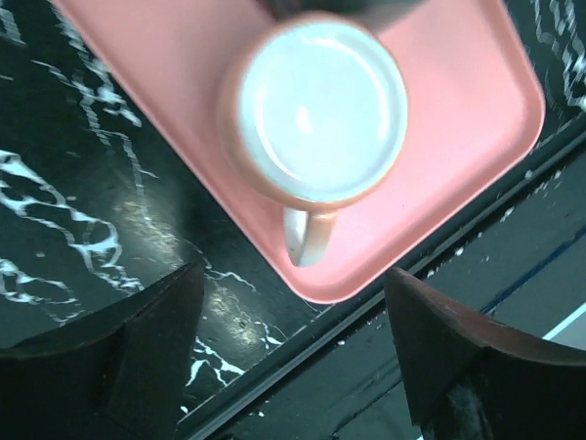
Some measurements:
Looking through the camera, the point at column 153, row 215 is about 237 millimeters away.
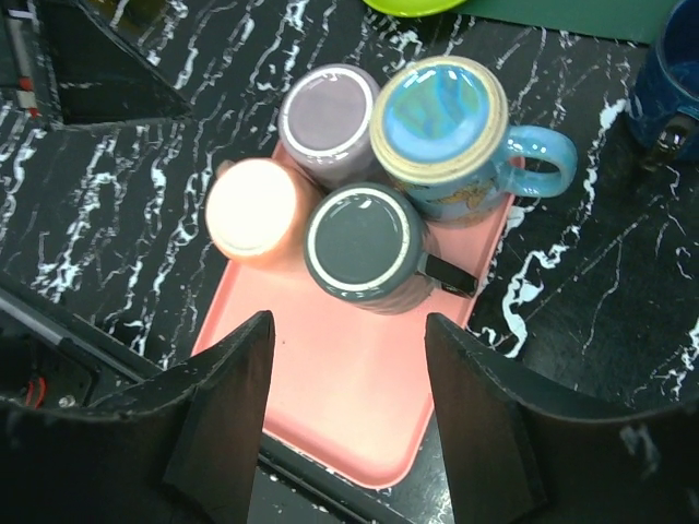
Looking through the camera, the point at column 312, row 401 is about 365 millimeters away.
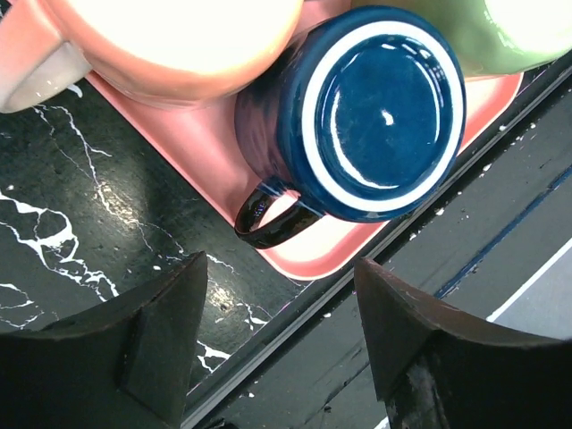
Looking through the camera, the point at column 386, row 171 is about 138 millimeters away.
